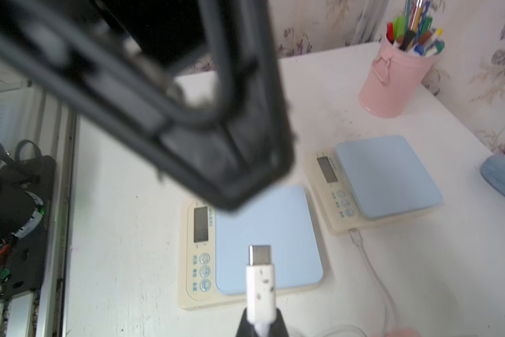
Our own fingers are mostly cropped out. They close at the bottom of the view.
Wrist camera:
1. How far is the pale blue platform at pixel [291, 242] from the end of the gripper fingers?
A: 35.6 cm
B: 19.3 cm
C: 121.8 cm
D: 65.9 cm
B
